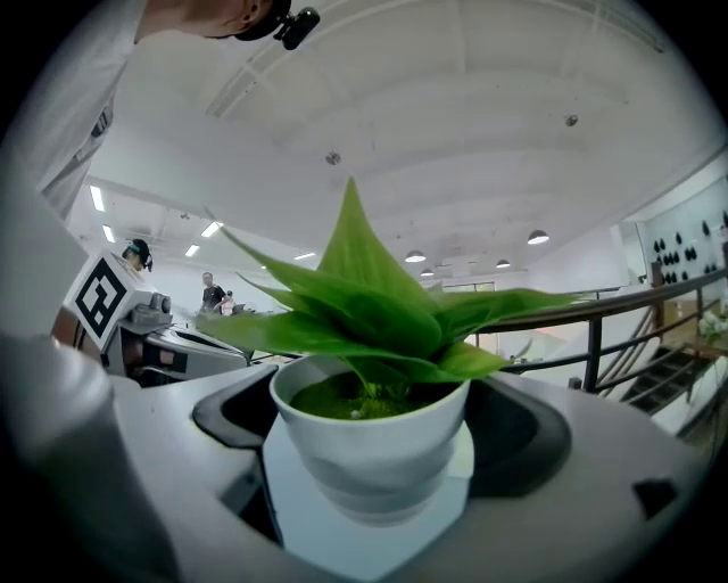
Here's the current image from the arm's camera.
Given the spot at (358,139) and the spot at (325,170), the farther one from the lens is the spot at (325,170).
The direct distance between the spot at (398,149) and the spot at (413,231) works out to 3.22 m.
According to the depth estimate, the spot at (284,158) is 2.30 m from the camera.
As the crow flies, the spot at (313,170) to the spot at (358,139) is 1.09 m.
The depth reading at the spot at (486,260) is 5.83 m.
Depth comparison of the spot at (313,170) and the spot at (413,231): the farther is the spot at (413,231).
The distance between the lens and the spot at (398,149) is 2.50 m.
